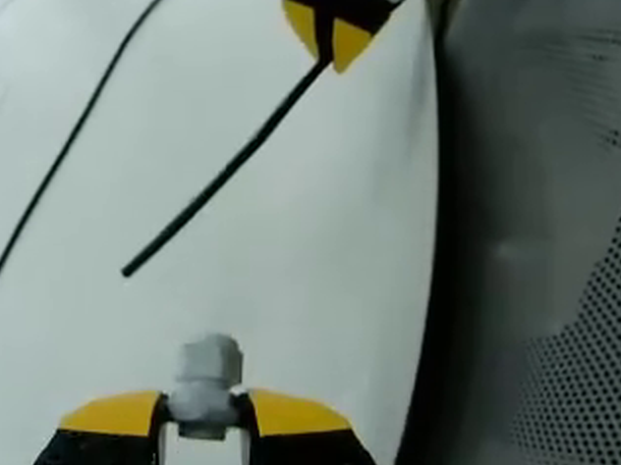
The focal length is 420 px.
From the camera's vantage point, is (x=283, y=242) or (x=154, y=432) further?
(x=283, y=242)

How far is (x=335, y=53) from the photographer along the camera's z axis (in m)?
0.201

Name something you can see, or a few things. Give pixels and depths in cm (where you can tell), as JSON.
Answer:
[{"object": "black cable", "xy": [225, 173]}, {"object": "small pale grey cable gland", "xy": [205, 385]}, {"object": "white table", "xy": [59, 65], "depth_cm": 43.7}]

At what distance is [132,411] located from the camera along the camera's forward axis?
0.089 meters

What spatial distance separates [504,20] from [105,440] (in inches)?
11.13

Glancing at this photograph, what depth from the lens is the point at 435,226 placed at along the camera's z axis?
242 mm

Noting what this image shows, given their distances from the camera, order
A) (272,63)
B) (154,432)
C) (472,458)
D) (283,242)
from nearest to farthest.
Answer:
1. (154,432)
2. (472,458)
3. (283,242)
4. (272,63)

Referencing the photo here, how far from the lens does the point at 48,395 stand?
252mm

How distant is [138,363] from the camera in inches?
9.79

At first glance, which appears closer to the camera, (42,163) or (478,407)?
(478,407)

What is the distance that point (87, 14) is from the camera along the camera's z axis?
479mm

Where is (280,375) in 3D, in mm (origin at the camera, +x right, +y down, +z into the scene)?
(-14, 81, 228)

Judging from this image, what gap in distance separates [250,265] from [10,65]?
0.572m

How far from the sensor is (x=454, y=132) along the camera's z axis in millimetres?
265

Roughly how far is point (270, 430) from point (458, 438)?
155 mm

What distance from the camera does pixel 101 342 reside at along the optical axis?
26.2 cm

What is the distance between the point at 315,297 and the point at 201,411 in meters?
0.140

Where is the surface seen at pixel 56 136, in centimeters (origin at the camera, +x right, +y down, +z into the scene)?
(-26.6, -10.3, 37.3)
